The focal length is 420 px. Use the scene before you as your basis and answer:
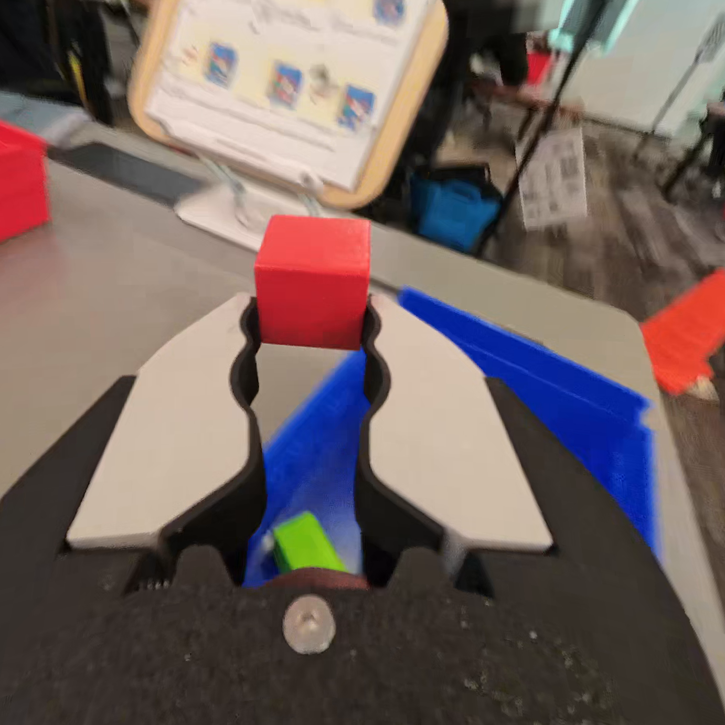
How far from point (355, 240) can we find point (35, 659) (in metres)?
0.106

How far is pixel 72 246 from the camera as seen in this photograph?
469mm

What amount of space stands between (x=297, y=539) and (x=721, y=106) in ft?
14.924

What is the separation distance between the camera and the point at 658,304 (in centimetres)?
226.6

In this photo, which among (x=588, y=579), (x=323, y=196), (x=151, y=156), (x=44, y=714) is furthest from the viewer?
(x=151, y=156)

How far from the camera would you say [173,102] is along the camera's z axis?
0.466m

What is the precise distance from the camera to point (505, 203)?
6.424 feet

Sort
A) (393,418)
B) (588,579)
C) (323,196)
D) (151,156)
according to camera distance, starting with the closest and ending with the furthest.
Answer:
(588,579) < (393,418) < (323,196) < (151,156)

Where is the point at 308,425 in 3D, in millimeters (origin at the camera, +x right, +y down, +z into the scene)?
(-38, 41, 282)

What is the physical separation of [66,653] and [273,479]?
8.82 inches

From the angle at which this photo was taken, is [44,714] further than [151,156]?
No

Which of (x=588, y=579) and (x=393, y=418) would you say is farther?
(x=393, y=418)

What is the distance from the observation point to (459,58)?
1527mm

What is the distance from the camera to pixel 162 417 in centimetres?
7.9

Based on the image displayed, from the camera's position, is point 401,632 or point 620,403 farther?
point 620,403

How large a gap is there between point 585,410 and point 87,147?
0.829 m

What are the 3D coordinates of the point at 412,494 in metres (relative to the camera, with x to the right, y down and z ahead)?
(0.007, 0.021, 0.072)

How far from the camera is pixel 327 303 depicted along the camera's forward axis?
116 millimetres

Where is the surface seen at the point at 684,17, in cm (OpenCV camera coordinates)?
(323.6, -352.3, 446.8)

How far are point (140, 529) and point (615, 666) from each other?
0.207 feet

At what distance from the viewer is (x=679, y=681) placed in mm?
56

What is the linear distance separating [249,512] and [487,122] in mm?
5046

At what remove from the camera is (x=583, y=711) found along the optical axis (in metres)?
0.049
